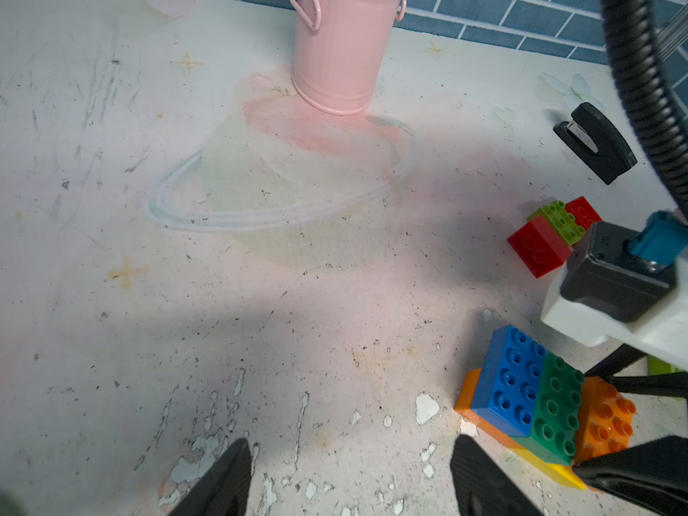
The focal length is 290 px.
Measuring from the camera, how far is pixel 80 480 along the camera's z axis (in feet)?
0.510

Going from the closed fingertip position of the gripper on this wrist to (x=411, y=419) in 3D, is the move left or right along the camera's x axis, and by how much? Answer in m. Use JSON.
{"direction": "right", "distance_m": 0.046}

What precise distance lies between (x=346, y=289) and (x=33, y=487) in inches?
8.18

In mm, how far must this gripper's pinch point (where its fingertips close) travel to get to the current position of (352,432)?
115

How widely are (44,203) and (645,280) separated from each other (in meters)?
0.357

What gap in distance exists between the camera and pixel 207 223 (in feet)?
0.777

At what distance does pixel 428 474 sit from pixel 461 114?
0.374 meters

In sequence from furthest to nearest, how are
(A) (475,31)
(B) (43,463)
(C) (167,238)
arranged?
(A) (475,31), (C) (167,238), (B) (43,463)

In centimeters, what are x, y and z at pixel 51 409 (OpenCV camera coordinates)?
(-16.9, 8.2, 16.7)

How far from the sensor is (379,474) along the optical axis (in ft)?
0.604

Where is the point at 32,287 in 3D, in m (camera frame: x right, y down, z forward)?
(-0.203, 0.018, 0.193)

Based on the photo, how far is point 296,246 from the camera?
0.801 ft

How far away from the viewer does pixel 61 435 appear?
0.163 m

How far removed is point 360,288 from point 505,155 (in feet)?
0.870

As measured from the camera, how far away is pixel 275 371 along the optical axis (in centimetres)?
19.9

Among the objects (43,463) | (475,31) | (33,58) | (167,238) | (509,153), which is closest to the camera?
(43,463)

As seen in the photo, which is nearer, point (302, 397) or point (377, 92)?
point (302, 397)

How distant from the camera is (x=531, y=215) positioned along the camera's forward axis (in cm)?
31.7

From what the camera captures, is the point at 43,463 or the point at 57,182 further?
the point at 57,182

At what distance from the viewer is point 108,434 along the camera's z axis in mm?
167

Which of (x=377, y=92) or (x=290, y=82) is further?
(x=377, y=92)

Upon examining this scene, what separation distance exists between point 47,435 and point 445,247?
30.7 cm

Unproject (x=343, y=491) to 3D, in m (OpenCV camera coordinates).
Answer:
(0.000, 0.139, 0.176)

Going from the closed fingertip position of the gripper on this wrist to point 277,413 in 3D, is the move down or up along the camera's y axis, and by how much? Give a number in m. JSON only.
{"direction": "down", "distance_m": 0.041}

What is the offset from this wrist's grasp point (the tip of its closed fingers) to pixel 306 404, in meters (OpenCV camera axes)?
(-0.029, 0.038, 0.102)

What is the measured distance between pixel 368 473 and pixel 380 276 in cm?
13.5

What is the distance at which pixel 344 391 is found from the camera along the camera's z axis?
0.664 feet
